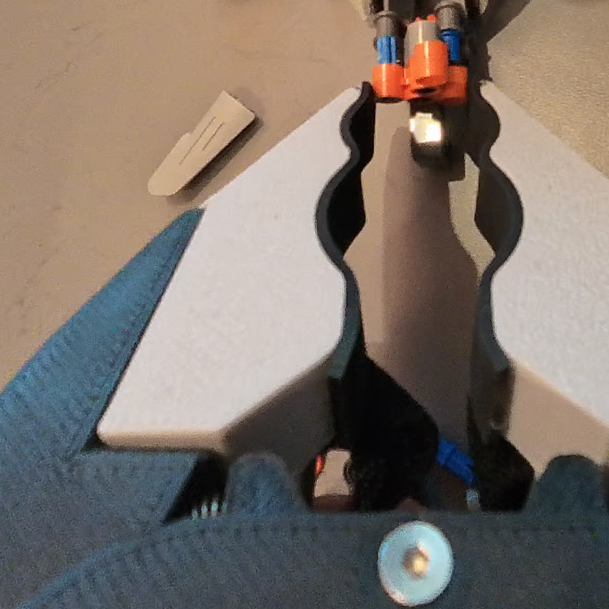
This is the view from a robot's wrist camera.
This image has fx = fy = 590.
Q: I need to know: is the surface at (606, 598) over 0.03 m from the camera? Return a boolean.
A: true
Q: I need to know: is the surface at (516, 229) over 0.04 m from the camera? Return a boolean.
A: true
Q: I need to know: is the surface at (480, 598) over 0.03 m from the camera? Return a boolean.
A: true
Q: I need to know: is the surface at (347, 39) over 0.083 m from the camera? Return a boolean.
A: true
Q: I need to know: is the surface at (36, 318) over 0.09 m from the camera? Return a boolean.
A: true
